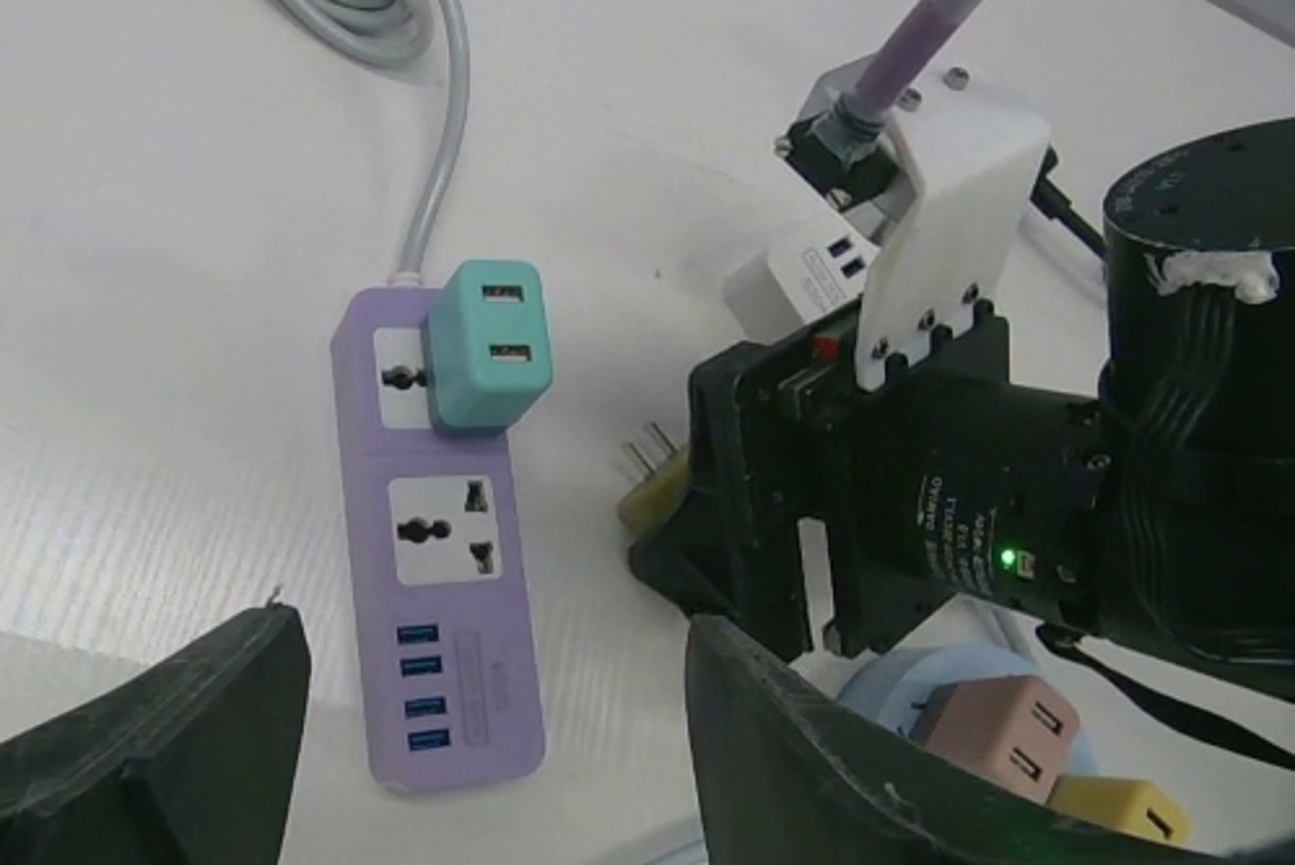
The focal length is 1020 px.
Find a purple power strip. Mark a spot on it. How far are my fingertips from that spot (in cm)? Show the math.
Where the fingertips would meet: pixel (491, 627), depth ≈ 15.0 cm
Purple power strip: pixel (445, 629), depth ≈ 30.7 cm
Forward = object depth − fingertip depth = 30.7 − 15.0 = 15.7 cm
Right of the fingertips ≈ -1.9 cm
Down from the fingertips ≈ 1.8 cm
Straight-line distance = √(forward² + right² + down²) = √(15.7² + (-1.9)² + 1.8²) = 15.9 cm
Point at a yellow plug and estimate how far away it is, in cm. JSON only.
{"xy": [1130, 806], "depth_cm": 32.6}
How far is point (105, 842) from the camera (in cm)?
8.1
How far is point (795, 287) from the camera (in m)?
0.381
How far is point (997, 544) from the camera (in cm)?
23.8
